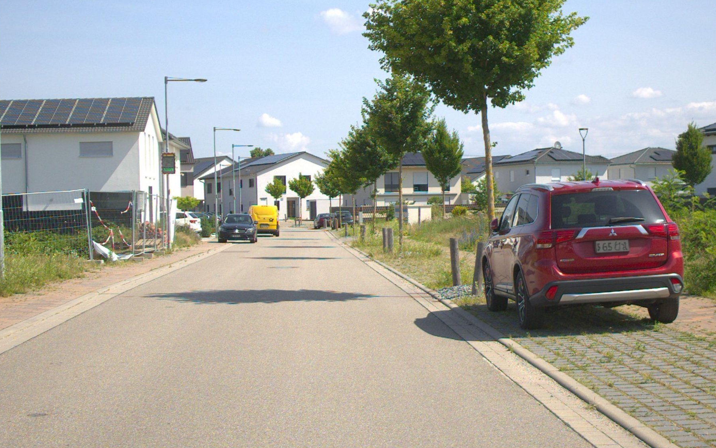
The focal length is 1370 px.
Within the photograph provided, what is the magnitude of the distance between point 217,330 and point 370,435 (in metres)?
7.50

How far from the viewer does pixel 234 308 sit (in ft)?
63.7

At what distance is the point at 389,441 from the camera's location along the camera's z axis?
8.77 m

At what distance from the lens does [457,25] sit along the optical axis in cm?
2017

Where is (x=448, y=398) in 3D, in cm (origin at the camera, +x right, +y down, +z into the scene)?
(71, 135, 1070)

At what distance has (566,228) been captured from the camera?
14.9 meters

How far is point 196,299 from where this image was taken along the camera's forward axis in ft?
69.1

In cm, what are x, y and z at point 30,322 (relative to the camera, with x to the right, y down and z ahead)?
(-407, 121, 1703)

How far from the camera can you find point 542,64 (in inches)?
834

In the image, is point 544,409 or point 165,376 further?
point 165,376

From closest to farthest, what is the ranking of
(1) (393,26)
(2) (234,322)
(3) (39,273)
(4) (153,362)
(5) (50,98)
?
(4) (153,362) → (2) (234,322) → (1) (393,26) → (3) (39,273) → (5) (50,98)

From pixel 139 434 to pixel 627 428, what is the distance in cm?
326

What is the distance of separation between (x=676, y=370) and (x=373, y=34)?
36.6ft

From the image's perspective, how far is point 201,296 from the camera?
72.2 feet

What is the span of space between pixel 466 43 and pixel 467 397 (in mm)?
10711

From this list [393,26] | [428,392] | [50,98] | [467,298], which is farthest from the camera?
[50,98]

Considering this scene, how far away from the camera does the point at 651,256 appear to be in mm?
14802

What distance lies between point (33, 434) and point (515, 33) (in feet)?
44.3

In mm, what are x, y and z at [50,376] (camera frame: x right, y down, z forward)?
(-2678, 1322, 11947)

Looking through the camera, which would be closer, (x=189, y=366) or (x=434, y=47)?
(x=189, y=366)

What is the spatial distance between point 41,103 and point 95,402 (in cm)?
6303

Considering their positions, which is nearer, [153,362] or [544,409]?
[544,409]

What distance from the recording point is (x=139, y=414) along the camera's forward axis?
9.93 meters
